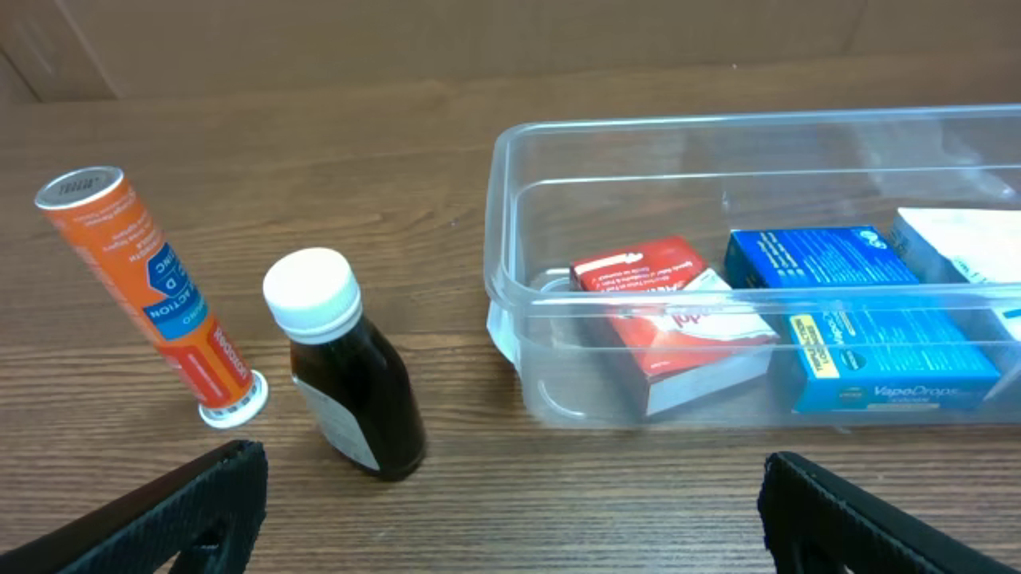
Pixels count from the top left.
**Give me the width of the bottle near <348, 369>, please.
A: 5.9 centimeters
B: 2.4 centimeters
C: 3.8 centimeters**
C: 3.8 centimeters

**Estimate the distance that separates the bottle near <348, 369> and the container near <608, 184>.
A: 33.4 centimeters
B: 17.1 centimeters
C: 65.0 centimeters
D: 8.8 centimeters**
B: 17.1 centimeters

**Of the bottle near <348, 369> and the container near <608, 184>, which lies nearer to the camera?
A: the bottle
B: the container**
A: the bottle

